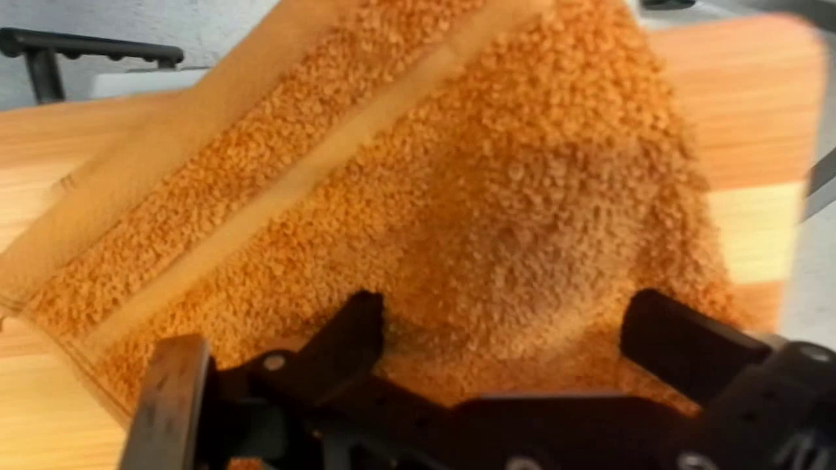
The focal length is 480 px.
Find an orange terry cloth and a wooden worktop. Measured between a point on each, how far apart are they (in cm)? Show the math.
Orange terry cloth: pixel (405, 215), depth: about 13.2 cm
Wooden worktop: pixel (751, 229), depth: about 14.9 cm
Difference in the image plane: about 10.7 cm
Depth difference = 14.9 - 13.2 = 1.7 cm
Total distance = sqrt(difference in the image plane^2 + depth difference^2) = sqrt(10.7^2 + 1.7^2) = 10.8 cm
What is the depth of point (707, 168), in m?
0.14
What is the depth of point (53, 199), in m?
0.14
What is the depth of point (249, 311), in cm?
14.1
